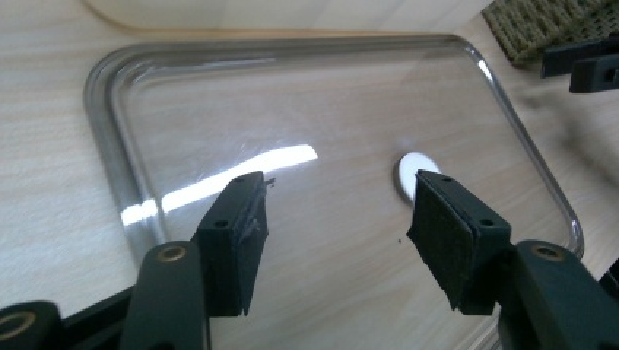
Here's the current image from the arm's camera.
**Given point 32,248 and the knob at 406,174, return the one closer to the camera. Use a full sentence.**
Between point 32,248 and the knob at 406,174, the lens is nearest to point 32,248.

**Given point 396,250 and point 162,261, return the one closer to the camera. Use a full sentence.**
Between point 396,250 and point 162,261, the lens is nearest to point 162,261.

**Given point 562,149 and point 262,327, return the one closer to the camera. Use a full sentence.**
Between point 562,149 and point 262,327, the lens is nearest to point 262,327.

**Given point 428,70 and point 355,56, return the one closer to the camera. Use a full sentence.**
Between point 428,70 and point 355,56, the lens is nearest to point 355,56.

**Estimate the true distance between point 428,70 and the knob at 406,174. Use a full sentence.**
The Euclidean distance from point 428,70 to the knob at 406,174 measures 10.2 centimeters.

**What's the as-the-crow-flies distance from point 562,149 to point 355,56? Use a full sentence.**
Point 562,149 and point 355,56 are 23.7 centimeters apart.

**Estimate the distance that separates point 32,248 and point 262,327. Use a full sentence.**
As the crow flies, point 32,248 to point 262,327 is 8.3 centimeters.

